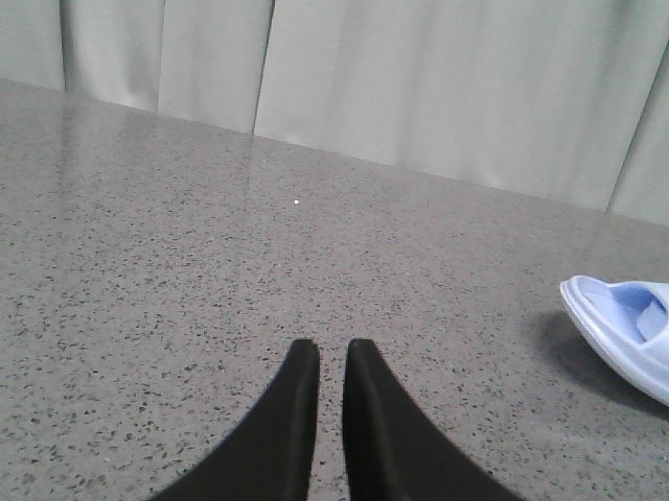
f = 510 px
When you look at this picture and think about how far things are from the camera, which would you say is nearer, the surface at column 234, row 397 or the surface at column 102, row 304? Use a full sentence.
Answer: Of the surface at column 234, row 397 and the surface at column 102, row 304, the shallower in depth is the surface at column 234, row 397.
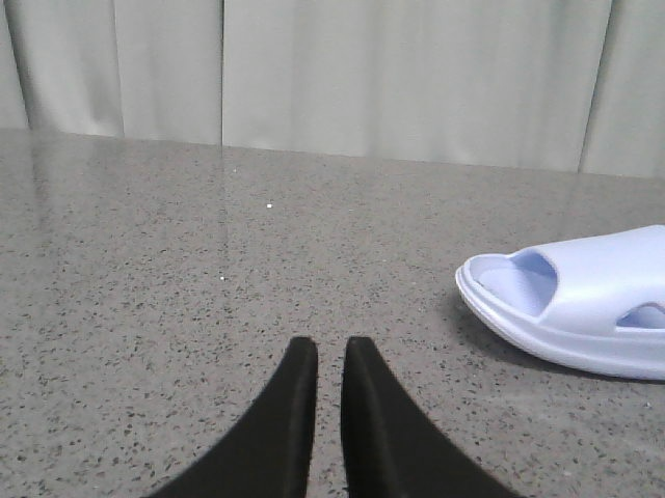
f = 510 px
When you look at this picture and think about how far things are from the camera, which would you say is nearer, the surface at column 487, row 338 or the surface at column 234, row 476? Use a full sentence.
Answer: Of the surface at column 487, row 338 and the surface at column 234, row 476, the shallower in depth is the surface at column 234, row 476.
